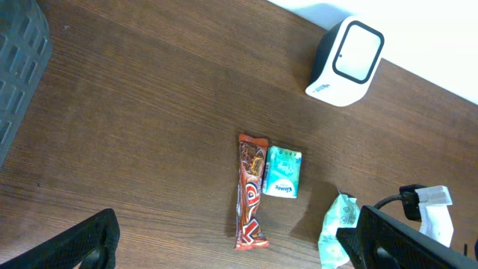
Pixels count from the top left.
| the teal packet at (284,159) fingertip range | 29 centimeters |
